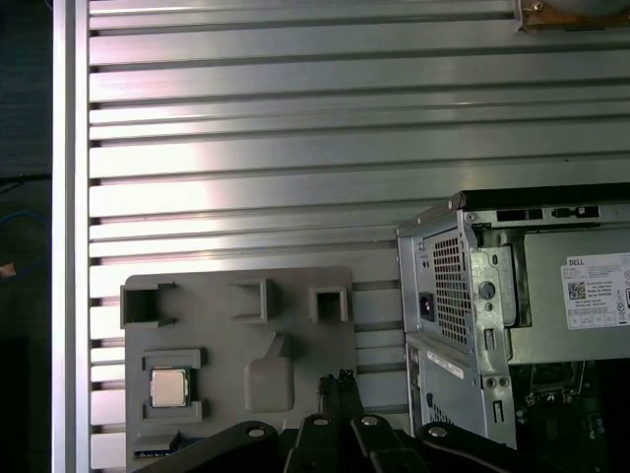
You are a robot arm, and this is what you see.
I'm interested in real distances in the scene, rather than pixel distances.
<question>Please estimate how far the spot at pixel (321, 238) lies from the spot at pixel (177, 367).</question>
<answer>0.181 metres.</answer>
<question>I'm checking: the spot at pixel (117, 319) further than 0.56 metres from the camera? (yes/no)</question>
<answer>No.</answer>
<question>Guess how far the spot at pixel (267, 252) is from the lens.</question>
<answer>0.387 metres.</answer>
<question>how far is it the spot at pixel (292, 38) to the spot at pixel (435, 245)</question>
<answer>0.266 metres.</answer>
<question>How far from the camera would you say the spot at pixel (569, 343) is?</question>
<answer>0.226 metres.</answer>
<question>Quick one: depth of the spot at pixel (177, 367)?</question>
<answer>0.357 metres.</answer>
